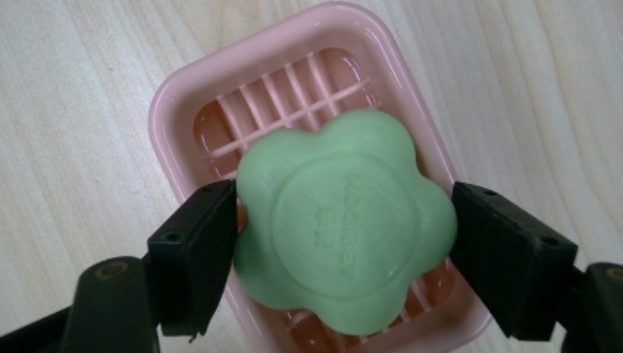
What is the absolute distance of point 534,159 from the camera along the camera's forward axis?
0.443ft

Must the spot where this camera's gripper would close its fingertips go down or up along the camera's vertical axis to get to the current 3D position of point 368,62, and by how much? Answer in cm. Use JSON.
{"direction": "up", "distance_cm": 4.4}

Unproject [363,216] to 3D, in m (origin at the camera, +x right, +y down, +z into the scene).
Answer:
(0.011, 0.009, 0.069)

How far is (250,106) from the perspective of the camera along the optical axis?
112mm

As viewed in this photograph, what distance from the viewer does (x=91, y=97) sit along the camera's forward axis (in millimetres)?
132

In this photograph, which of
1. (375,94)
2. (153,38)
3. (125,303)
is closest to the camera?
(125,303)

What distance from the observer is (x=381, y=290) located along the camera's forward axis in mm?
70

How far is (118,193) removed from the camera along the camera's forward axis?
0.134m

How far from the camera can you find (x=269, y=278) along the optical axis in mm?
75

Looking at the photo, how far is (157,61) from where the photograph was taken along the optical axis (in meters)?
0.131

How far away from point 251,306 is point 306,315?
1.00 inches

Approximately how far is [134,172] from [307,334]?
96mm

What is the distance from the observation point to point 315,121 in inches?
4.50

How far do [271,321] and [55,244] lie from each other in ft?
0.332

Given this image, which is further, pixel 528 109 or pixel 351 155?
pixel 528 109

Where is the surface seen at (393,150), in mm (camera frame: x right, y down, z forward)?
(19, -6, 72)

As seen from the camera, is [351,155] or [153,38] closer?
[351,155]

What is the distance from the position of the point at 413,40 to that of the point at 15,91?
166 mm

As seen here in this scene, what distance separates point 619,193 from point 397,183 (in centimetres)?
13.1

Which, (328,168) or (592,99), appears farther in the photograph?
(592,99)

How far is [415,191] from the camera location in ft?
0.238

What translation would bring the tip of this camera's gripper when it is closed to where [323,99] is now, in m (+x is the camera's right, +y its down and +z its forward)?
(-0.004, -0.034, 0.001)

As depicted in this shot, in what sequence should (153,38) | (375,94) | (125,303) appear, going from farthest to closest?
1. (153,38)
2. (375,94)
3. (125,303)

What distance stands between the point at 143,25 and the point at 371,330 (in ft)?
0.460

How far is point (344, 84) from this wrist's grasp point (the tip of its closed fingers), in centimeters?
3.9

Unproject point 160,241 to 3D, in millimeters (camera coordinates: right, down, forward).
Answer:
(-29, 13, 62)

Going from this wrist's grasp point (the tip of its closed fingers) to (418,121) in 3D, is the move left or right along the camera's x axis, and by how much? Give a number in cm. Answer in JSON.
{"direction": "right", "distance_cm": 2.5}
